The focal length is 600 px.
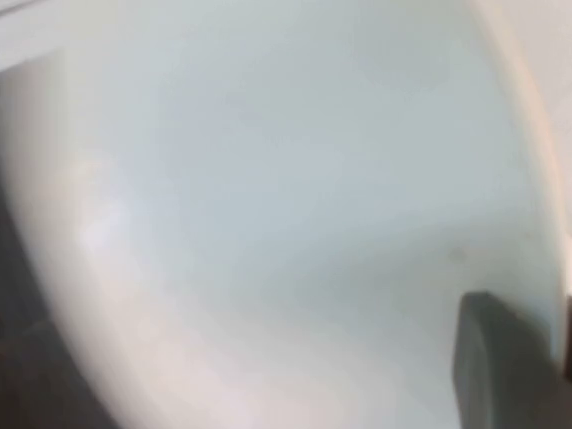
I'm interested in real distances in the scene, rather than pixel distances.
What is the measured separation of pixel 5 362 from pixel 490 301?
1.038ft

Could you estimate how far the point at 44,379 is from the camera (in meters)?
0.34

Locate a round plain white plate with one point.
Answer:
[274, 206]

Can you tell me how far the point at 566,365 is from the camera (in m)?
0.09

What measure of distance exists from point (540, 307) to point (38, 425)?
30.0 cm

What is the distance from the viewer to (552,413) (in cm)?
6.8

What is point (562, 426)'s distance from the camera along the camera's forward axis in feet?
0.21

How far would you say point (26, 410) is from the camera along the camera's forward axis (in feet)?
1.09

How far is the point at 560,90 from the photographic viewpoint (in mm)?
379

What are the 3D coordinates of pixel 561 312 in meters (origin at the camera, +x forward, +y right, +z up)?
(0.102, 0.046, -0.016)

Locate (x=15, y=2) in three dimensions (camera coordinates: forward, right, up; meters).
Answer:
(0.508, -0.224, 0.176)

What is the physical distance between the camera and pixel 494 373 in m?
0.08

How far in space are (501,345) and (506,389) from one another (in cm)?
1.5

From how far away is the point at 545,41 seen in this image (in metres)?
0.37
